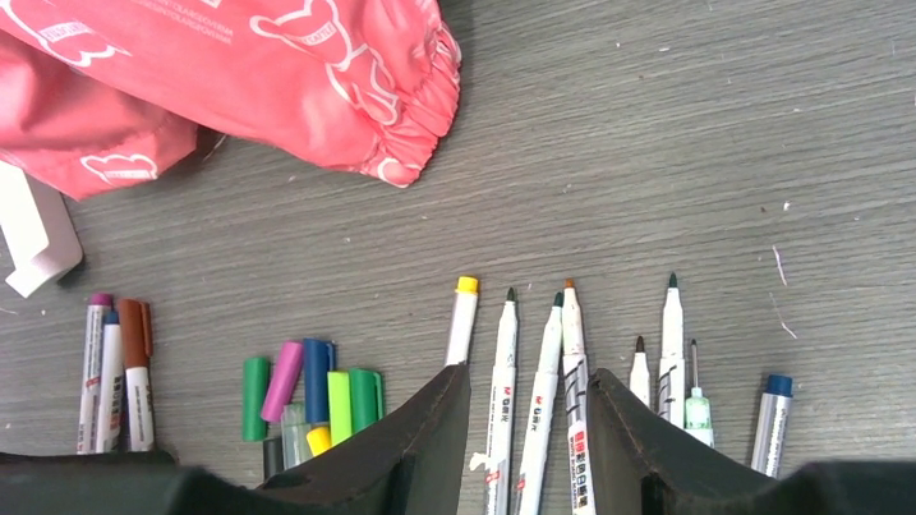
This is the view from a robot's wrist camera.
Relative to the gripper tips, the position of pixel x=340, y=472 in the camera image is lower.
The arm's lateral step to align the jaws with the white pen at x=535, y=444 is 4 millimetres right.
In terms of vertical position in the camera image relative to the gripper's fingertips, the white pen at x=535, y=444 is further down.
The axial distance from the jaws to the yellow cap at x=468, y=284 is 89 millimetres.
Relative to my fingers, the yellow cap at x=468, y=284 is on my left.
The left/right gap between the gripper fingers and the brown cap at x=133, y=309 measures 224 millimetres left.
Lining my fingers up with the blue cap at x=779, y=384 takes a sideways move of 96 millimetres right.
